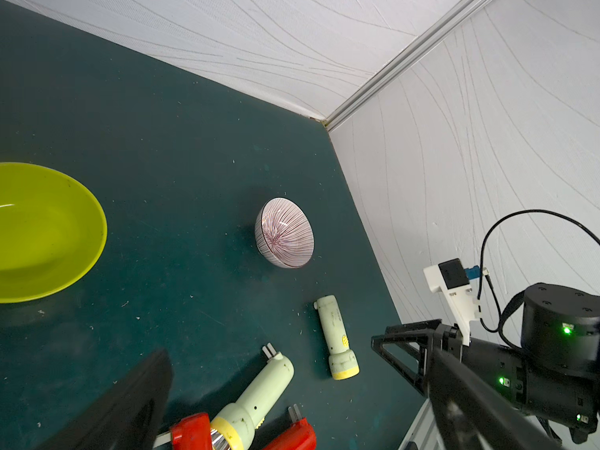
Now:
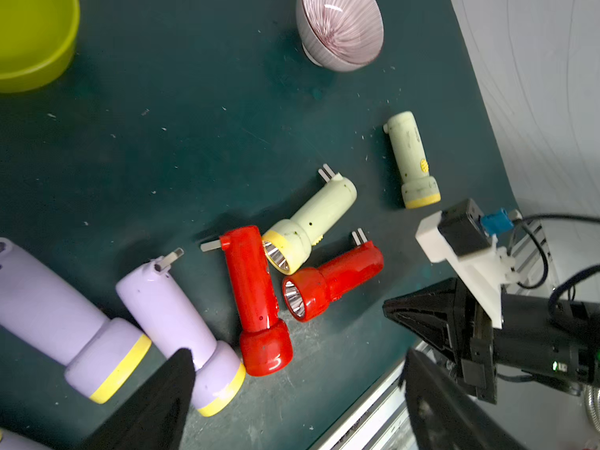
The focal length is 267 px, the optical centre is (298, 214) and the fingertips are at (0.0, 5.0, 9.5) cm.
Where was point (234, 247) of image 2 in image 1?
[184, 441]
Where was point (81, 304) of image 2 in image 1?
out of view
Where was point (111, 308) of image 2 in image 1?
out of view
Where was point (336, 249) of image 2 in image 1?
[274, 427]
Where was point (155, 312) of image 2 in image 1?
out of view
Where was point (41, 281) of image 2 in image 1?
out of view
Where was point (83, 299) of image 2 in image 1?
out of view
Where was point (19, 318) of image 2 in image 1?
out of view
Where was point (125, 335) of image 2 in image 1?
out of view
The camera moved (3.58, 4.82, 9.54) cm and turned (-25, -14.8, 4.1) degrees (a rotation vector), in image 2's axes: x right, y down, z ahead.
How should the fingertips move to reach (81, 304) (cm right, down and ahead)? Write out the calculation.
In image 1: out of view, so can't triangulate
Estimated depth ≈ 18.5 cm
Right of the camera ≈ -15.1 cm
Down from the camera ≈ 5.9 cm
From the fingertips = (right, down, depth) - fingertips = (-15.1, 5.9, 18.5) - (0.0, 5.0, 9.5) = (-15.1, 0.9, 9.0) cm
Would the fingertips close on that exact spot? no
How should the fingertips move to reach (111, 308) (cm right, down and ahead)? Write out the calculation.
In image 1: out of view, so can't triangulate
Estimated depth ≈ 21.4 cm
Right of the camera ≈ -15.0 cm
Down from the camera ≈ 7.1 cm
From the fingertips = (right, down, depth) - fingertips = (-15.0, 7.1, 21.4) - (0.0, 5.0, 9.5) = (-15.0, 2.1, 11.9) cm
Would the fingertips close on that exact spot? no
